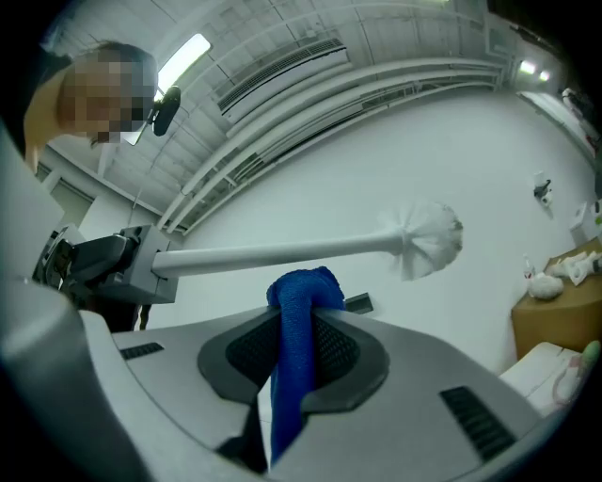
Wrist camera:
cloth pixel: (298,326)
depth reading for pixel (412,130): 34.5 in.
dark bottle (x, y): No dark bottle in view.
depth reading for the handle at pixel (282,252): 4.3 in.
